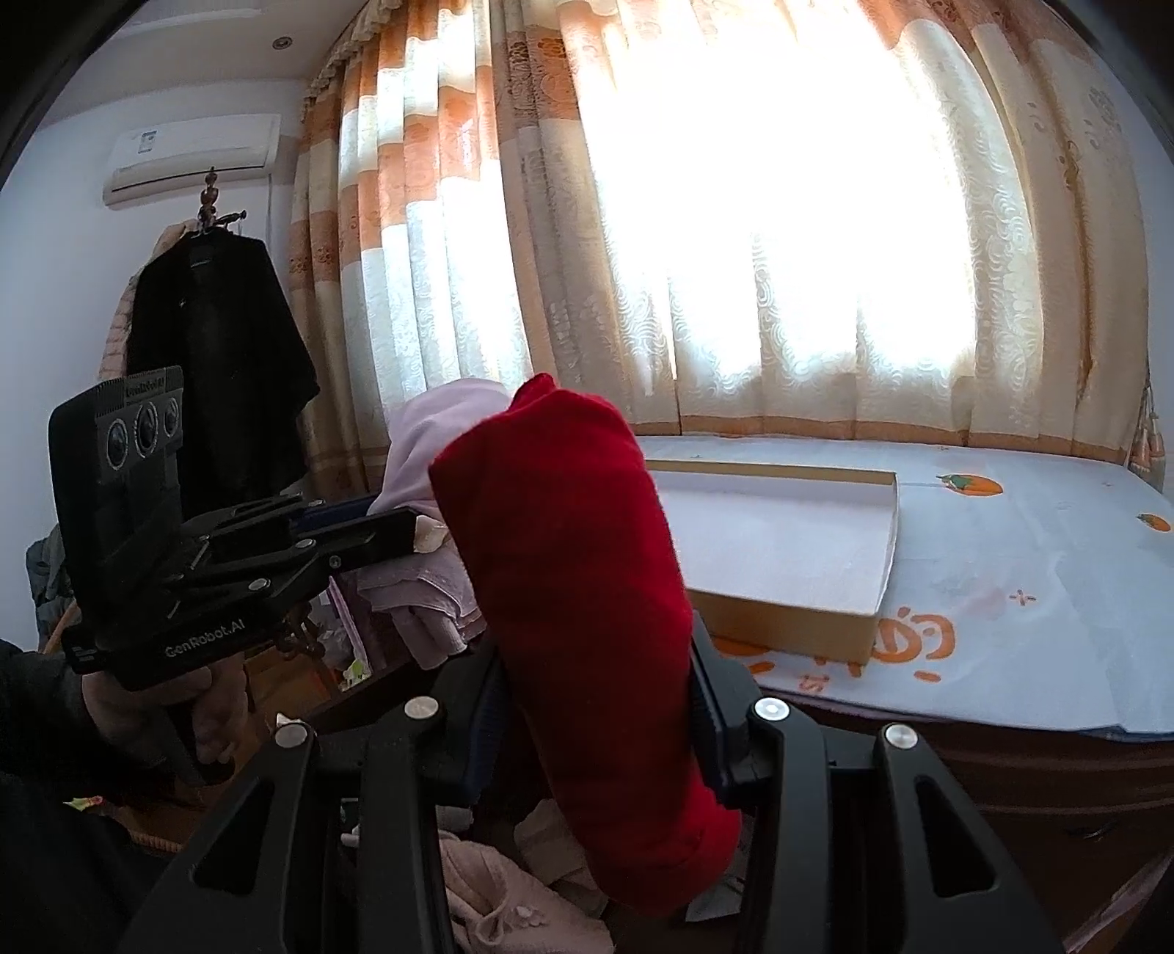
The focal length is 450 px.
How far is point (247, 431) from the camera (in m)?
0.971
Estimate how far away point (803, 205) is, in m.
0.494
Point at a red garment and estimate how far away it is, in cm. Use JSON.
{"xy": [573, 580], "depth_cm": 8.5}
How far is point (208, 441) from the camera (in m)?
0.836
